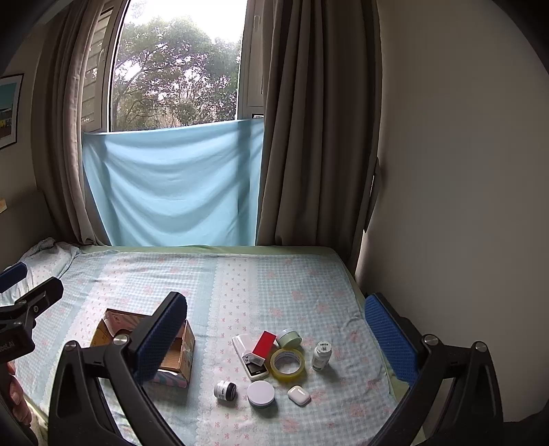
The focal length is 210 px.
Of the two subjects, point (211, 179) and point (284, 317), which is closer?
point (284, 317)

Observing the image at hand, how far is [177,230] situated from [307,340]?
932mm

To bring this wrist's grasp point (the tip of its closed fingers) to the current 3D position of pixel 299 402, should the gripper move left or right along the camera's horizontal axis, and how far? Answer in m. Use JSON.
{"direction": "right", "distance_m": 0.061}

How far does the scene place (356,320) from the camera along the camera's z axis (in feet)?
2.07

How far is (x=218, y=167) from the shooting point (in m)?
1.03

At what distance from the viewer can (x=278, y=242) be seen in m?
1.05

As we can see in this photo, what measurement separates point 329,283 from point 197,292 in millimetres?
516

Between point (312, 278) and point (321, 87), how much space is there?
0.79 metres

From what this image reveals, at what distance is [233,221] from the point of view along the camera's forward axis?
3.782ft

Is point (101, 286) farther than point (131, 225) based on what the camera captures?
No

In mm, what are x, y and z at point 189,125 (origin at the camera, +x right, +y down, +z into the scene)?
(-445, -561, 940)

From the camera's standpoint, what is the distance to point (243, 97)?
2.797ft

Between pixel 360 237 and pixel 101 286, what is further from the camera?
pixel 360 237

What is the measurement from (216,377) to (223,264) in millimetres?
516

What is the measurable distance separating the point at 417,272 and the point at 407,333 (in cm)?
76.2

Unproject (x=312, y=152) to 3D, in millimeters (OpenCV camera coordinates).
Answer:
(160, -335, 829)

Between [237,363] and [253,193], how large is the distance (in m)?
0.84

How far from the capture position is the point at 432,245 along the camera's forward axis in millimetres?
572

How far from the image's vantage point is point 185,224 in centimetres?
113.2

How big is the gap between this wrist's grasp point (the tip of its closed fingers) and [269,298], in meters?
0.64

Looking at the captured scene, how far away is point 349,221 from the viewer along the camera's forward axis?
3.198 feet

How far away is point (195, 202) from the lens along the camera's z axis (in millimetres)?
1091

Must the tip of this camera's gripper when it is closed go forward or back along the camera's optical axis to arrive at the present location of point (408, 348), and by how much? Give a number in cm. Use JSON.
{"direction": "back", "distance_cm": 6.4}

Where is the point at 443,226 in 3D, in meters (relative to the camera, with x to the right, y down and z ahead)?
(0.553, -0.018, 0.522)

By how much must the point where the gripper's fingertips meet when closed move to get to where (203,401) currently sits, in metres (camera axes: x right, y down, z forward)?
(-0.177, 0.390, 0.245)
